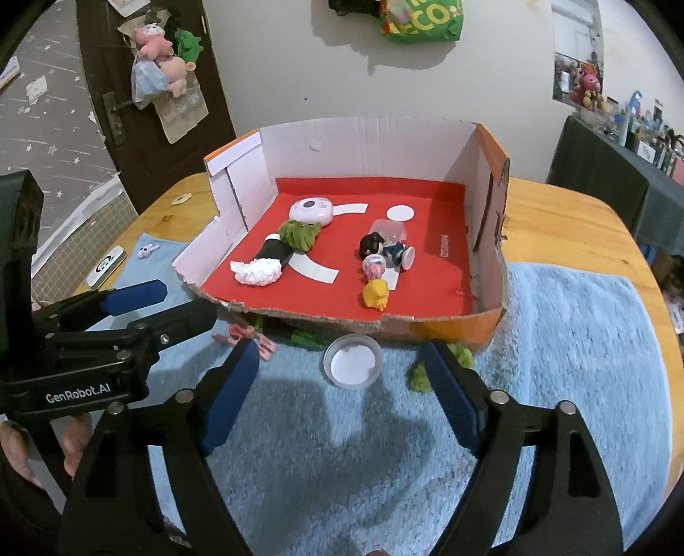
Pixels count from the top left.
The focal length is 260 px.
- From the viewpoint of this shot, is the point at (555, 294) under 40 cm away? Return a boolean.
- true
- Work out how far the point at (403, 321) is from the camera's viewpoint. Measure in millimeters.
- 139 mm
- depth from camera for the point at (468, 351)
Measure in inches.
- 6.0 in
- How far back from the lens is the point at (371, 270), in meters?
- 0.217 m
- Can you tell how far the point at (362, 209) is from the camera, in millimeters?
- 318 mm
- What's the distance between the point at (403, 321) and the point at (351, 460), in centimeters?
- 9.4 cm
